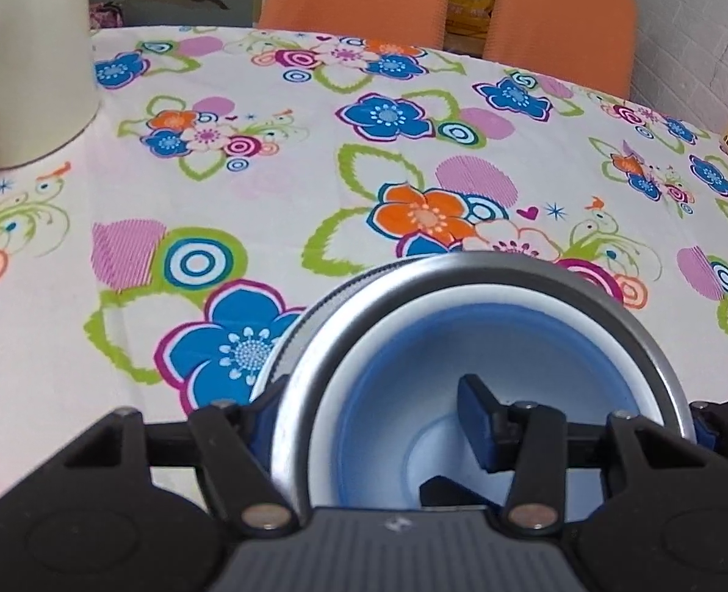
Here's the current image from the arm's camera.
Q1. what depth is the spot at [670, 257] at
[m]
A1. 0.311

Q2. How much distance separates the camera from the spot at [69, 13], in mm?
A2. 229

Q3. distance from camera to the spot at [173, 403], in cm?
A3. 19.0

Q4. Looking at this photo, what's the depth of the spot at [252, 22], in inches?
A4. 50.7

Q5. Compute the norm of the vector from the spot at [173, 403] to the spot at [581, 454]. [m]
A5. 0.168

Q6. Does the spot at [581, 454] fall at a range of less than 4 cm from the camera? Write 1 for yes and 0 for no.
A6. 0

